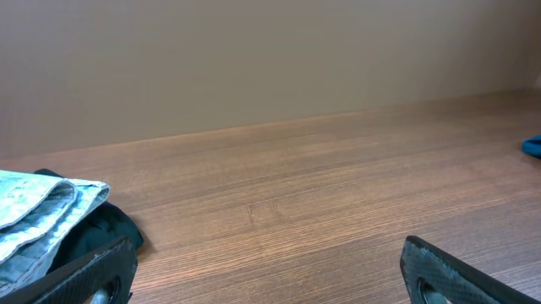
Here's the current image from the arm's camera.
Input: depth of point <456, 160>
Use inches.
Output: 18.6 inches
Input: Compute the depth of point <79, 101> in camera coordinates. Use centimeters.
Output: 51.0 centimeters
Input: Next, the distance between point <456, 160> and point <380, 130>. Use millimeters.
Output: 154 millimeters
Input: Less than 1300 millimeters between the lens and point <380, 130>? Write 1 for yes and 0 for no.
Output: 1
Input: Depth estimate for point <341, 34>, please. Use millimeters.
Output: 582 millimeters
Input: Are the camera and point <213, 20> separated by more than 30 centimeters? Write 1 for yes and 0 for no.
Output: 1
